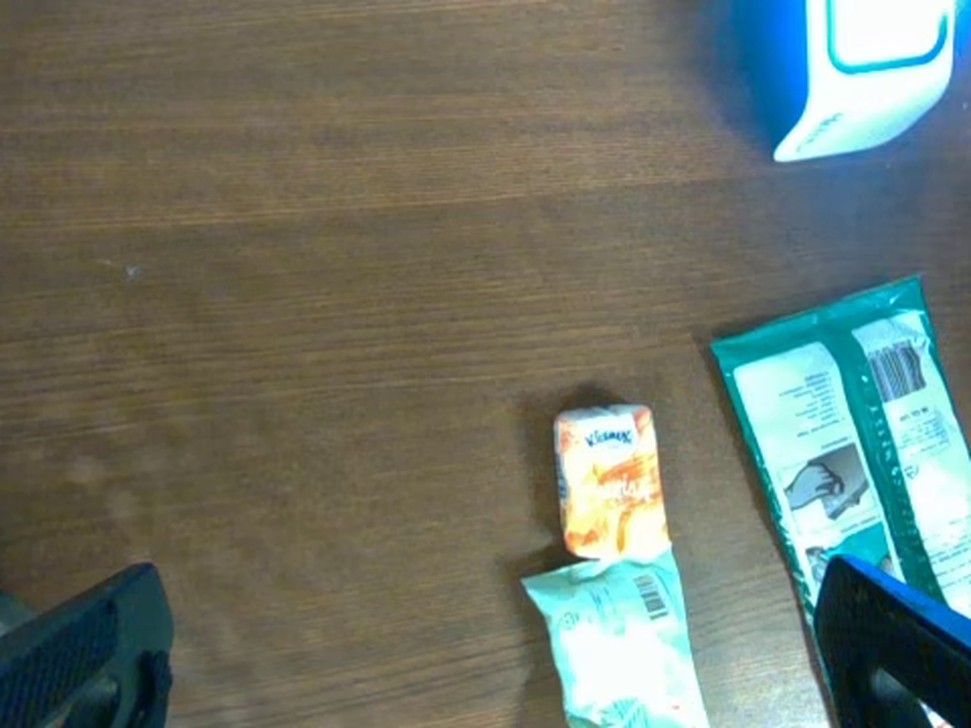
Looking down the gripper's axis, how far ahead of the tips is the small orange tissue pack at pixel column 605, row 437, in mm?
225mm
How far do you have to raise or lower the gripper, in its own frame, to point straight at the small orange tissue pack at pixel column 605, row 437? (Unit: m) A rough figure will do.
Down by 0.12m
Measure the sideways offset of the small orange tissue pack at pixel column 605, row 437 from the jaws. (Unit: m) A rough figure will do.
Right by 0.06m
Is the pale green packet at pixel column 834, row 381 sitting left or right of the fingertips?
Right
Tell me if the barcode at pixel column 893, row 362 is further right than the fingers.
Yes
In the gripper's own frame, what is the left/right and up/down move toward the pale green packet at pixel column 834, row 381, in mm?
Right by 196mm and down by 104mm
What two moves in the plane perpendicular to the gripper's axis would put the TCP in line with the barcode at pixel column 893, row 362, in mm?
Right by 235mm and down by 97mm
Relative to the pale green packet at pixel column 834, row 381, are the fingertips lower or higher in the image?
Lower
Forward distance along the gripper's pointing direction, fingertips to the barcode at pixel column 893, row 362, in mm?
279mm
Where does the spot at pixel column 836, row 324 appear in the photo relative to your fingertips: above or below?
Above
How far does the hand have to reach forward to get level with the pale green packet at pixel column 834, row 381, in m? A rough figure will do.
0.27m
